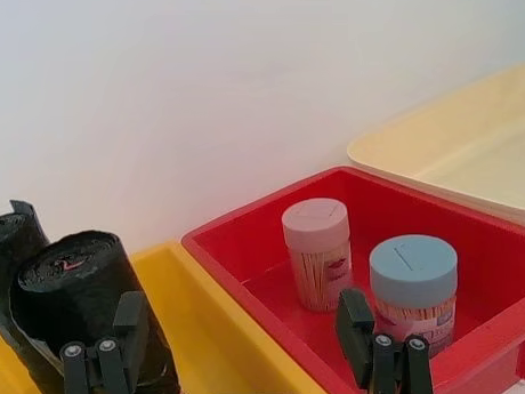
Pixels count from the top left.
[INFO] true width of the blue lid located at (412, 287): 5.0 cm.
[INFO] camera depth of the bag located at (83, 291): 18.6 cm.
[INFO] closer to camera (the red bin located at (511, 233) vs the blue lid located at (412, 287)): The blue lid.
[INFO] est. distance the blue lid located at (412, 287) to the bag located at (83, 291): 19.0 cm.
